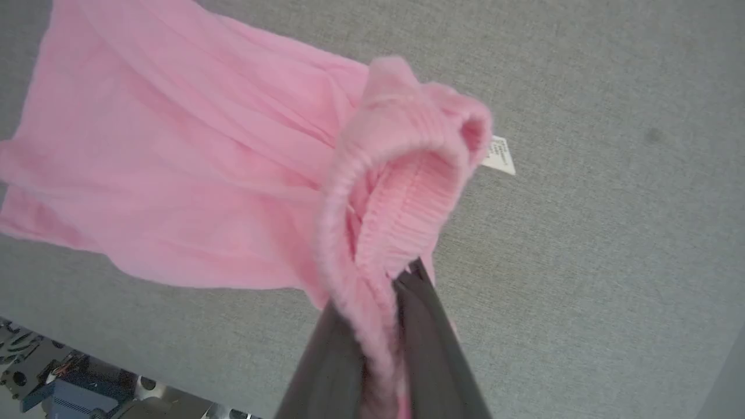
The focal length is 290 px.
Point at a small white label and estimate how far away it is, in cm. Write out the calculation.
Position in the image: (499, 156)
Opposite edges: (498, 170), (507, 142)
Size in pixels = √((507 - 498)² + (170 - 142)²) = 29 px
Actual size ≈ 1.7 cm
Distance = focal length × actual size / size in pixels = 290 × 1.7 / 29 = 17.0 cm
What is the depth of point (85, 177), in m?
0.157
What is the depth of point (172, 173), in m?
0.158
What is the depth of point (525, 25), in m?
0.163
